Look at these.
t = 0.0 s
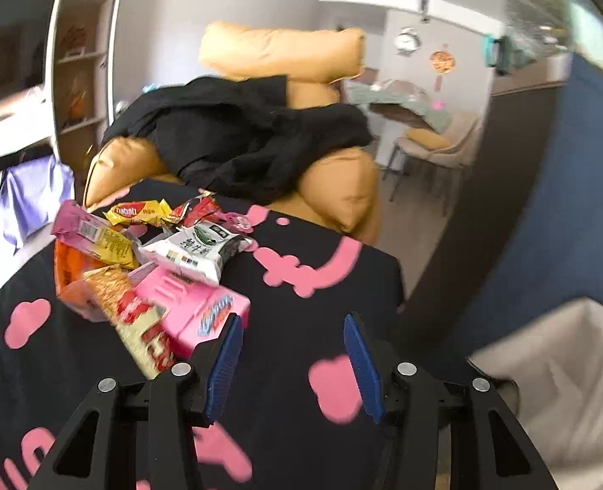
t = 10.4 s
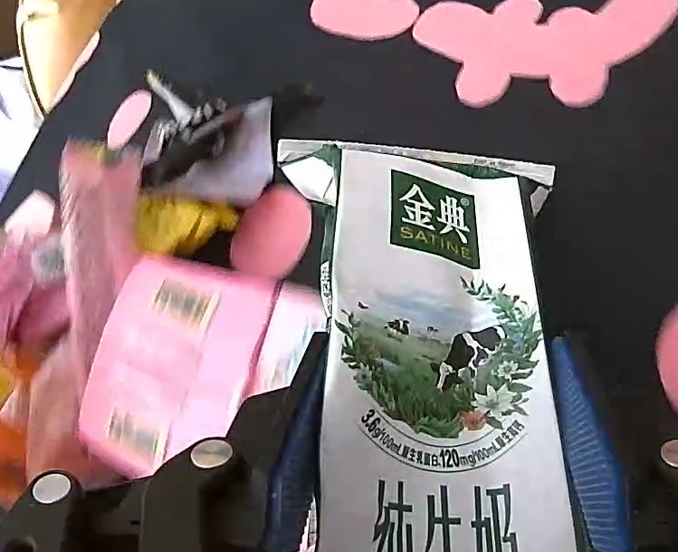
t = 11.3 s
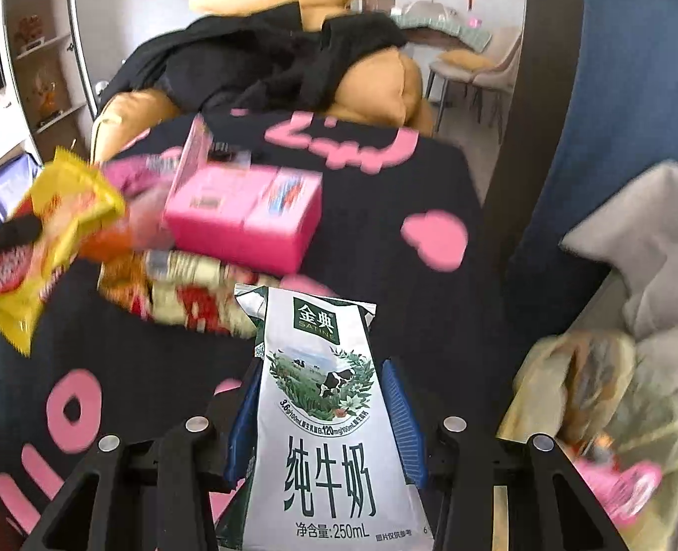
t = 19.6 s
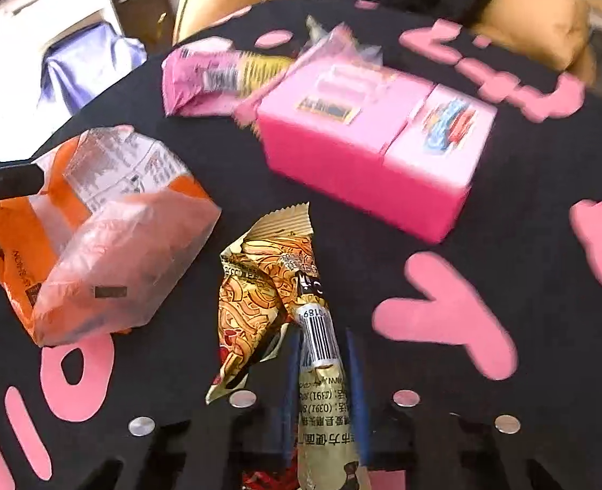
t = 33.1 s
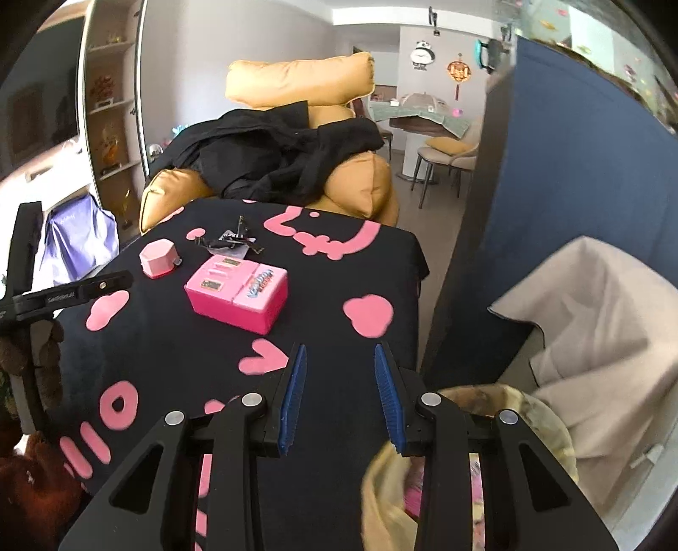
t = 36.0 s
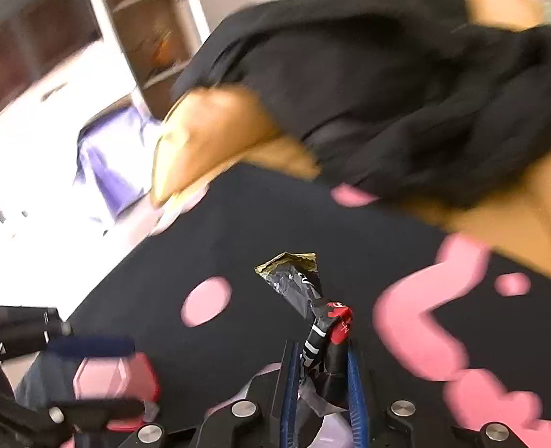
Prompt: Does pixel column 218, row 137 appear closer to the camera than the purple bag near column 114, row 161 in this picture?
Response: Yes

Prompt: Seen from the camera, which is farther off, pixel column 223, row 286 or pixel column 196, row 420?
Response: pixel column 223, row 286

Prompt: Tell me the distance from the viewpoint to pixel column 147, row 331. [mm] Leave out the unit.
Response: 241

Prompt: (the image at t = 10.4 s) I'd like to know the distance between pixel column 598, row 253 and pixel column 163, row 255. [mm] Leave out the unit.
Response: 168

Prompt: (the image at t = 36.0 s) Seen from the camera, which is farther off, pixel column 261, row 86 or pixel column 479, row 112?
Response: pixel column 261, row 86

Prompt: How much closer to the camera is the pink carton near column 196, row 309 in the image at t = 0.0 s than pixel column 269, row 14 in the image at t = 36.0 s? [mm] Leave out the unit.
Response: 161

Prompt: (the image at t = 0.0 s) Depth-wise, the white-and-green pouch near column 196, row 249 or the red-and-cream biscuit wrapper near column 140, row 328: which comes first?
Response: red-and-cream biscuit wrapper

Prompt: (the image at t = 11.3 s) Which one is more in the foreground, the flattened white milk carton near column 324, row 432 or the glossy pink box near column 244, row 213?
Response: flattened white milk carton

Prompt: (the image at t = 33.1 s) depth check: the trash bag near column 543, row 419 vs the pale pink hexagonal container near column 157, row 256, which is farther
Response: pale pink hexagonal container

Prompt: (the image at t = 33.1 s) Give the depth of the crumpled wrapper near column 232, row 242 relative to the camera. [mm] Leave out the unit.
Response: 401

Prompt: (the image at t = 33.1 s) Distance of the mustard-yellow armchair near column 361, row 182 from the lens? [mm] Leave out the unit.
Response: 546

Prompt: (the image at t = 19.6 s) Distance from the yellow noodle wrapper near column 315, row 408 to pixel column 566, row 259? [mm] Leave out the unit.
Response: 159

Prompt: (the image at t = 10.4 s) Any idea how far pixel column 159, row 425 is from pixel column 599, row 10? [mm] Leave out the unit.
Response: 245

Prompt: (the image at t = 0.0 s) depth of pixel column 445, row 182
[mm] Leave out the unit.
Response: 2239

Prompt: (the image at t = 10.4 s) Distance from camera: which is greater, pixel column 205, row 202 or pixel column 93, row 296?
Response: pixel column 205, row 202

